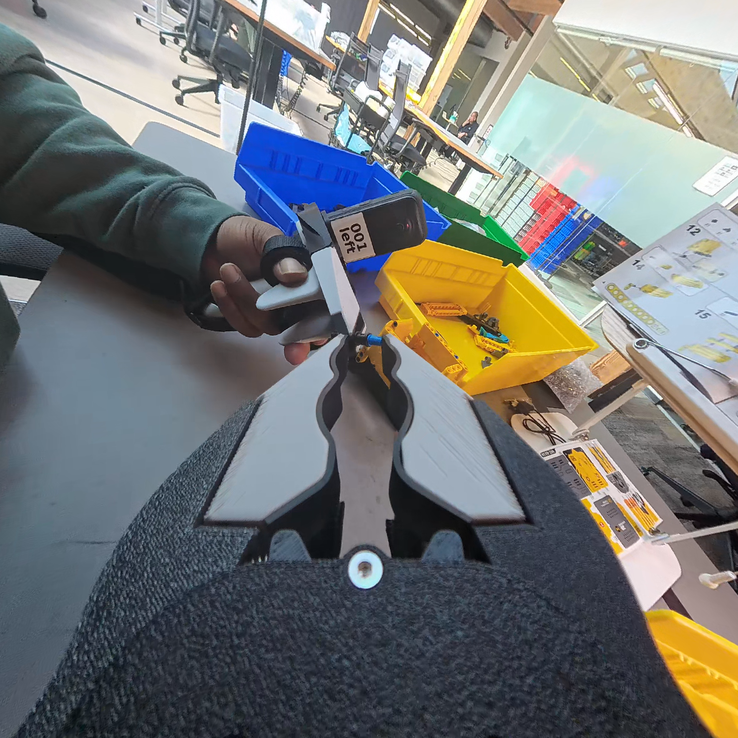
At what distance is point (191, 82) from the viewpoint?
9.181ft

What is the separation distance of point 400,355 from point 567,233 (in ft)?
17.71

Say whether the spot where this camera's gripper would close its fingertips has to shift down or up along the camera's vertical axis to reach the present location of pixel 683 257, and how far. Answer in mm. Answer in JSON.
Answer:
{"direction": "up", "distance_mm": 105}

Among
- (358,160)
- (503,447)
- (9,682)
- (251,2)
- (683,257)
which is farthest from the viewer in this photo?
(251,2)

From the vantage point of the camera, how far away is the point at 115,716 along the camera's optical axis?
0.123 ft

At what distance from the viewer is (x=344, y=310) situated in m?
0.16

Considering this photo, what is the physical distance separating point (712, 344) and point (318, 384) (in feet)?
1.27

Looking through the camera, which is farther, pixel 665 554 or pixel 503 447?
pixel 665 554

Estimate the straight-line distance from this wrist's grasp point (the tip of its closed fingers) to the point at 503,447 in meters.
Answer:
0.09

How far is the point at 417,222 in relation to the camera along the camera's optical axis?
0.26 m

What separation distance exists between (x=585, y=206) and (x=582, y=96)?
147.2 cm

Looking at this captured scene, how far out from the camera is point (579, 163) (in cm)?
402.2

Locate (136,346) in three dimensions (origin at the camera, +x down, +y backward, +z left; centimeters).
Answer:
(-1.8, -24.7, 18.5)

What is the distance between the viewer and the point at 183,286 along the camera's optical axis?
0.30 meters

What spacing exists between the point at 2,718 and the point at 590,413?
2.308 feet

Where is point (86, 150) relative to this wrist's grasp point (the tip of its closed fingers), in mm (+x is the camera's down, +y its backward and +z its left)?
(-154, -86, 218)

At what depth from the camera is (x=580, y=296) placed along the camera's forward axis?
462.1 centimetres

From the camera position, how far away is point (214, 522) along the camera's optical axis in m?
0.06

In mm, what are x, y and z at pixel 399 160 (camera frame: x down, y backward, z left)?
(-2273, -3382, -338)

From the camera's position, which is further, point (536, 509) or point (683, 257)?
point (683, 257)

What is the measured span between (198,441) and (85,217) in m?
0.21

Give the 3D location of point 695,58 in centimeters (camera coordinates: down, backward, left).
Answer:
(-318.5, -317.7, -334.6)

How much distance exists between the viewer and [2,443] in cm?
17.4

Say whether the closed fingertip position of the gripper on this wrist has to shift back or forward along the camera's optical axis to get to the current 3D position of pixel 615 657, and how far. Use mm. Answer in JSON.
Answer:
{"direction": "back", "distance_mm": 108}

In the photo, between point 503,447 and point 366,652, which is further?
point 503,447

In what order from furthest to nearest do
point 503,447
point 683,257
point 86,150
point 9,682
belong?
point 683,257
point 86,150
point 9,682
point 503,447

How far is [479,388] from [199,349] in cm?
31.9
